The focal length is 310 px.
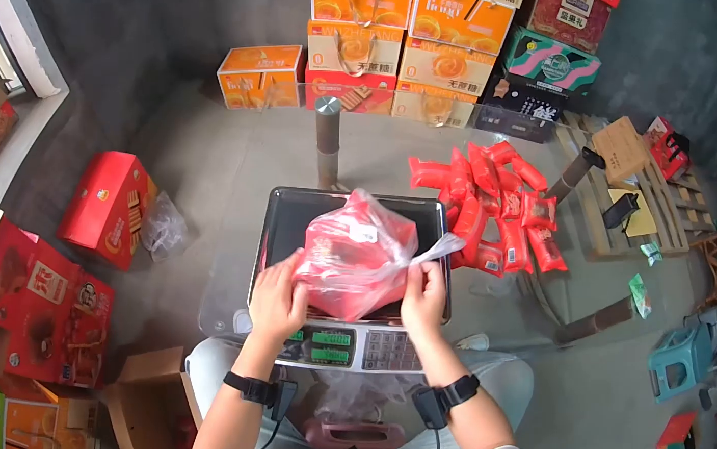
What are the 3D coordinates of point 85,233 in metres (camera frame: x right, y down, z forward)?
(-0.950, 0.052, 0.793)

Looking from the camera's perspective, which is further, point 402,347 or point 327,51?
point 327,51

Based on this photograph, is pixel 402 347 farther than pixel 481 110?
No

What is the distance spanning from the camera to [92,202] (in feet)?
2.793

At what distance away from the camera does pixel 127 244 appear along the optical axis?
0.985m

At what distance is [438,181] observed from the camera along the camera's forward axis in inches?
28.41

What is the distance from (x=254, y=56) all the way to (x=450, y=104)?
3.268 ft

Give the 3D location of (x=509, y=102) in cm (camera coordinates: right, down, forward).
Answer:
(77.0, -58.9, 135.6)

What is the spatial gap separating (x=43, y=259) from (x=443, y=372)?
3.560 ft

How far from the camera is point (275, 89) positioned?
1.375 m

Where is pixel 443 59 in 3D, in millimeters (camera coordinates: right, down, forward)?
(377, -692, 1172)

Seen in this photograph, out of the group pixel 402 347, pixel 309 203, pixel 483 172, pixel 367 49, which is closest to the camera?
pixel 402 347

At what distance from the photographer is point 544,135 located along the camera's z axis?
1.647 meters

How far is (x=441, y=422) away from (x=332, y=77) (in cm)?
135.4

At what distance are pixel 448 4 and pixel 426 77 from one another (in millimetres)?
401

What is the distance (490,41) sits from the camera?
3.445 feet

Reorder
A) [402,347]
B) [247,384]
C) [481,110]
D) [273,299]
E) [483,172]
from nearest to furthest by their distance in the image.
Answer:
[247,384], [273,299], [402,347], [483,172], [481,110]

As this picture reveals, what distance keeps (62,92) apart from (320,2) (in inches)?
45.70

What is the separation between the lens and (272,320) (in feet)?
1.410

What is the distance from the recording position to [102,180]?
0.896 meters

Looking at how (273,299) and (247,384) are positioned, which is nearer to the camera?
(247,384)

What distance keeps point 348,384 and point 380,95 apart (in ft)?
4.013

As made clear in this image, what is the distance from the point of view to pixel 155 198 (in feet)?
3.551
